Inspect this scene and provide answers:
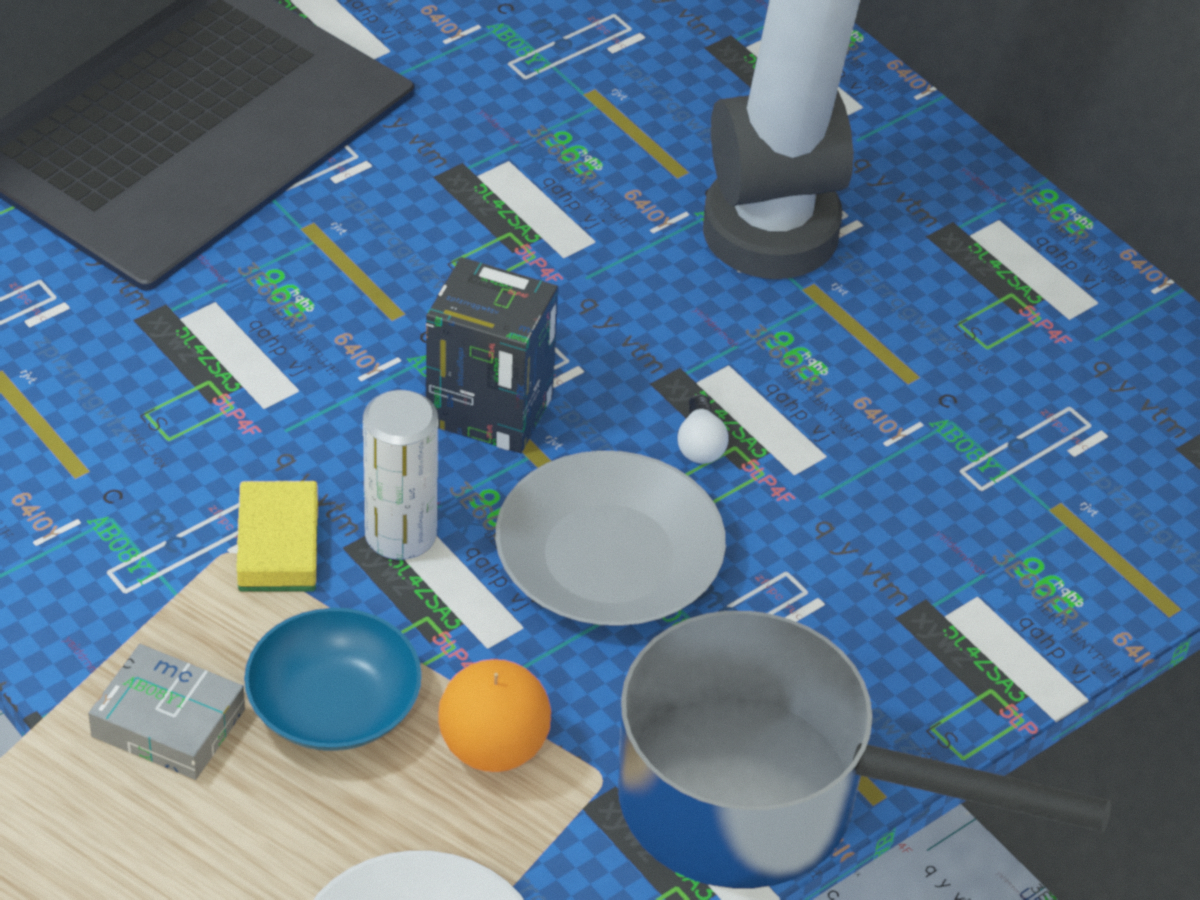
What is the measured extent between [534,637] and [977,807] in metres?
1.044

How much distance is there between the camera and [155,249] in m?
2.468

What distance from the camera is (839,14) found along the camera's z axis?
7.467 feet

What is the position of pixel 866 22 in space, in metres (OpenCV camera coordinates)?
(0.235, -0.377, 2.704)

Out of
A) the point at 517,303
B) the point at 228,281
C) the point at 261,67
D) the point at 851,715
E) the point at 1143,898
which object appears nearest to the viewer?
the point at 851,715

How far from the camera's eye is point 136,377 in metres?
2.388

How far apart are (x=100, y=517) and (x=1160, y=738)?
1.058 metres

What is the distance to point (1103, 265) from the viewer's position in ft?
8.278

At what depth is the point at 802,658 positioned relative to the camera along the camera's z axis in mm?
2146

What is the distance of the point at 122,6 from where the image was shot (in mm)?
2626

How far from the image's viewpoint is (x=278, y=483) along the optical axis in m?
2.285

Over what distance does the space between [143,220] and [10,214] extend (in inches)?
4.41

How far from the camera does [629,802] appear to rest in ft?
6.892

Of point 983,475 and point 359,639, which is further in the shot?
point 983,475

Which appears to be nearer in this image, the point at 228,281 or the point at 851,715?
the point at 851,715

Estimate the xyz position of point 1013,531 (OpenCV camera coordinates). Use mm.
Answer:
(313, 62, 2322)

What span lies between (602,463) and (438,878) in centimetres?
39.4
